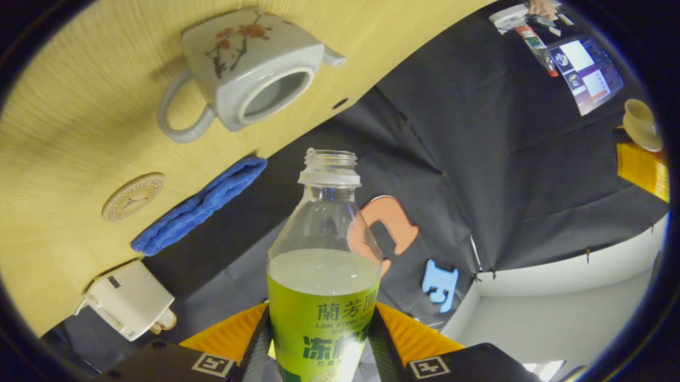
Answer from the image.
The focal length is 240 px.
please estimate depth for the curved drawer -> I don't see a curved drawer.
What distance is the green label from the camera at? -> 93 millimetres.
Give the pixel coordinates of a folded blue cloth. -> (198, 204)
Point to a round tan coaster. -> (132, 196)
